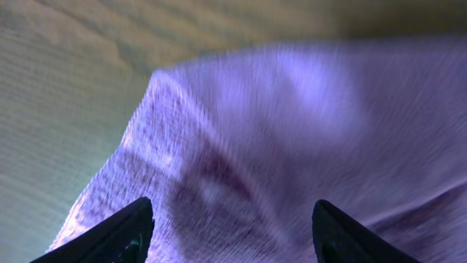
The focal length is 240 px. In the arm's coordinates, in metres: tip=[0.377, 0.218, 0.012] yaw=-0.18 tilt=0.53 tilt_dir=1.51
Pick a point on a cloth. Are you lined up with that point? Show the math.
Cloth: at (278, 126)
Spot straight below the gripper: (232, 210)
Offset right in the image ~ 0.020 m
Offset up in the image ~ 0.037 m
Image right, in the arm's axes = (cos(yaw), sin(yaw)) = (cos(-0.18), sin(-0.18)) = (0.984, -0.179)
Image up, in the arm's axes = (-sin(yaw), cos(yaw)) = (0.179, 0.984)
Move = offset right * image right + offset up * image up = 0.020 * (0.984, -0.179) + 0.037 * (0.179, 0.984) = (0.026, 0.033) m
New position = tip + move = (0.377, 0.218) + (0.026, 0.033) = (0.403, 0.251) m
Length of the move = sqrt(0.026**2 + 0.033**2) = 0.042 m
Lined up (within 0.02 m)? 0.042 >= 0.02, so no
